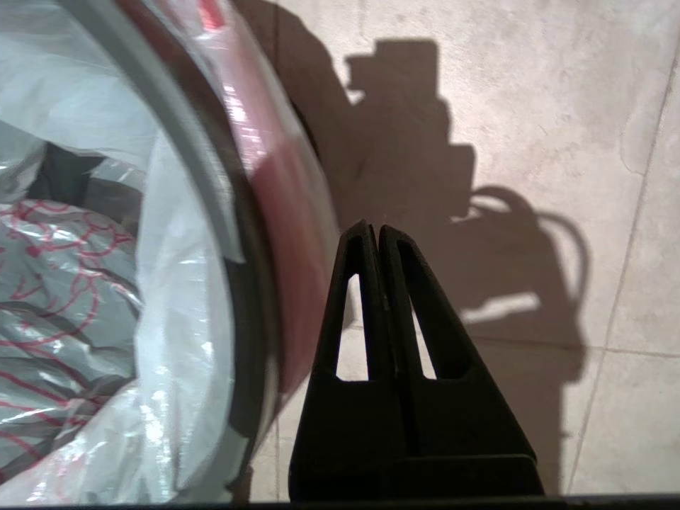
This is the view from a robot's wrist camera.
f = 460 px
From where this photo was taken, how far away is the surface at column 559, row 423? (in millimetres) Its depth is about 433 mm.
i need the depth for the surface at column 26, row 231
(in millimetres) 259 mm or so.
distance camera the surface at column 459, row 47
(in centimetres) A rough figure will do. Maybe 35 cm.
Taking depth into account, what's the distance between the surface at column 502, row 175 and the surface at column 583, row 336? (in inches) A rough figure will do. I get 7 in.
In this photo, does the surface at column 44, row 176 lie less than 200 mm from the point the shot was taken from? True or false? false
